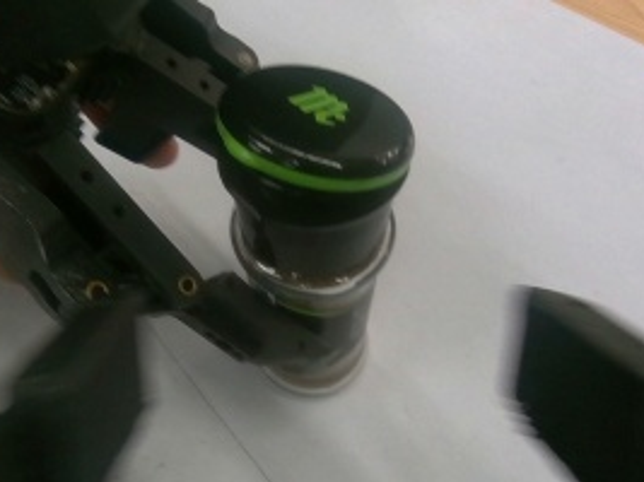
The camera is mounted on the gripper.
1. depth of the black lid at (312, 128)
Around 10.3 cm.
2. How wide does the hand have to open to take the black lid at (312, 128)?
Around 3.9 cm.
